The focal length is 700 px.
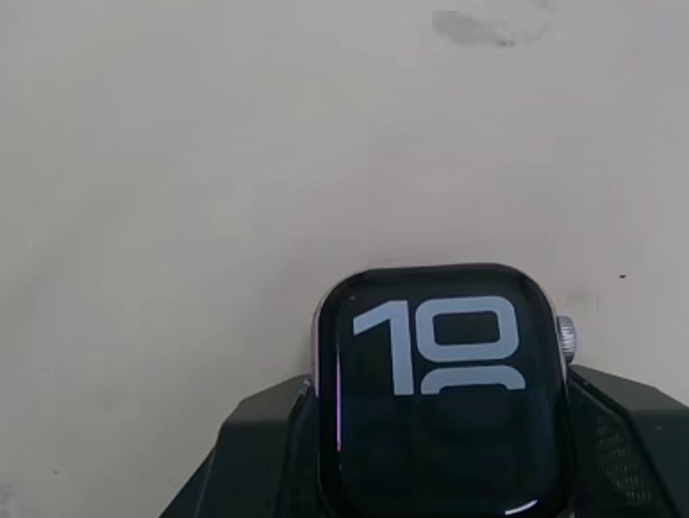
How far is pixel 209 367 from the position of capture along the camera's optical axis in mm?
114

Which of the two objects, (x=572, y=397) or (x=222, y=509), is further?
(x=572, y=397)

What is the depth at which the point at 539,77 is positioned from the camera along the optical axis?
14.6 centimetres

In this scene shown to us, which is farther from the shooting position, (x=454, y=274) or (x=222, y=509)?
(x=454, y=274)

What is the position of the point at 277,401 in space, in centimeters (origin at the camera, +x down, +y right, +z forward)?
(1.8, -0.9, 8.9)

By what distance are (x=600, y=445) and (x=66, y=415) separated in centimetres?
7.9

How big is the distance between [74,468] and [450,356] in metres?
0.059

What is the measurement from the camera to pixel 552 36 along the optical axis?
6.00 inches

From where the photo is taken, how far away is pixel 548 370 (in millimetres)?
92

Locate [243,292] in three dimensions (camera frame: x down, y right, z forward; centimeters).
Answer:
(0.6, -1.7, 12.1)

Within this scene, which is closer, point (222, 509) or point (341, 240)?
point (222, 509)

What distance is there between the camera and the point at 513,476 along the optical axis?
8.5cm

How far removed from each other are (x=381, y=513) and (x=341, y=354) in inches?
0.85

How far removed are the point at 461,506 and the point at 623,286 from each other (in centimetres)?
5.4

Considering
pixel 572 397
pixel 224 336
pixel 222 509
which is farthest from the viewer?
pixel 224 336

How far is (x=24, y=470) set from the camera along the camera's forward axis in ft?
0.348

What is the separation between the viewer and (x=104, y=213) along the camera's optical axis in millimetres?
131

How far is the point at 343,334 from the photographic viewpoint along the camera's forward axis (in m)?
0.097

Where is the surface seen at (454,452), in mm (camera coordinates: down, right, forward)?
(24, 14, 87)

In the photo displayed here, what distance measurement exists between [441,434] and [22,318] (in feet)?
0.245

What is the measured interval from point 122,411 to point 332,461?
4.0 centimetres

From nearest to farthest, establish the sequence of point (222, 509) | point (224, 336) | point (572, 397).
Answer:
1. point (222, 509)
2. point (572, 397)
3. point (224, 336)

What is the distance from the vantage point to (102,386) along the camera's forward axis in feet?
0.369
